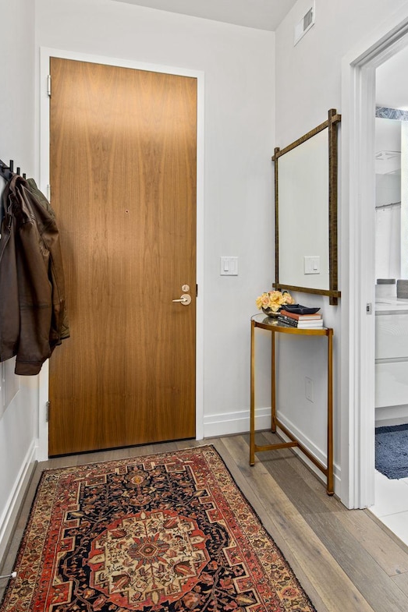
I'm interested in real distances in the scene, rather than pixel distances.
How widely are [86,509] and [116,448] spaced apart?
0.63 m

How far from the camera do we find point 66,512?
1947 mm

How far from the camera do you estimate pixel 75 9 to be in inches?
92.7

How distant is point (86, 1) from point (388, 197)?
2657mm

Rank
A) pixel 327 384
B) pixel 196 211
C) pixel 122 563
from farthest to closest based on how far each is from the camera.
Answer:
pixel 196 211 > pixel 327 384 > pixel 122 563

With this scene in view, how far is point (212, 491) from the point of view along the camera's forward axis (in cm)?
209

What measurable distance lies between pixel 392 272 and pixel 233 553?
2.65m

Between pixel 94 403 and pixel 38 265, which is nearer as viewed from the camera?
pixel 38 265

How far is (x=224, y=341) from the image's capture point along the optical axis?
277 centimetres

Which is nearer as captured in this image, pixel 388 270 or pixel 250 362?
pixel 250 362

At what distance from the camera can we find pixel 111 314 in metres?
2.53

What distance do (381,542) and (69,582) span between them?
4.09ft

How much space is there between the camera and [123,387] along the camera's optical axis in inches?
102

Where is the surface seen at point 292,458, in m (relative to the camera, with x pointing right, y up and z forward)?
(0.53, -0.91, 2.44)

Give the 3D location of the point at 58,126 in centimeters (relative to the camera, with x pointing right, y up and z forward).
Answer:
(-86, 106, 237)

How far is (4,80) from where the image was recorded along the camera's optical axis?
1.65 metres

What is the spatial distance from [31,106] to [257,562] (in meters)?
2.51

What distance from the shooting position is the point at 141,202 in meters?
2.53

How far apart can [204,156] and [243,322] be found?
3.76ft

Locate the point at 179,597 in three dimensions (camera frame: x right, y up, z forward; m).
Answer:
(-0.08, -1.01, 1.45)

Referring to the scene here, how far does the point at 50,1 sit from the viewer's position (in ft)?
7.60

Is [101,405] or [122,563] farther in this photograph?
[101,405]

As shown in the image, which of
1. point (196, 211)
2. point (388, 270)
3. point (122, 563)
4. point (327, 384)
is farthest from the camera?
point (388, 270)
